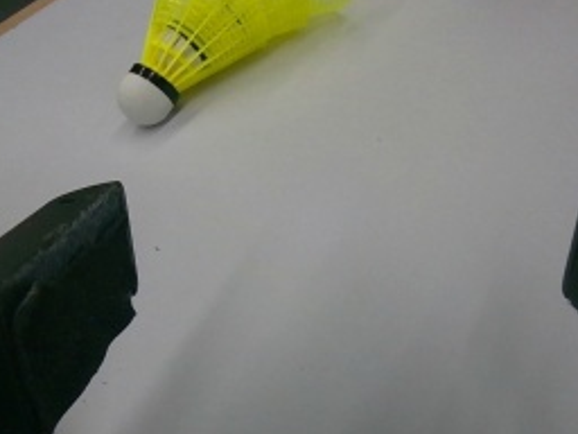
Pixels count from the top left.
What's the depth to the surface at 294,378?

14.2 cm.

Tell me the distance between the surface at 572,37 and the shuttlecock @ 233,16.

15.9 cm.

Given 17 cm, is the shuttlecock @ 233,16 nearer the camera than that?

No.

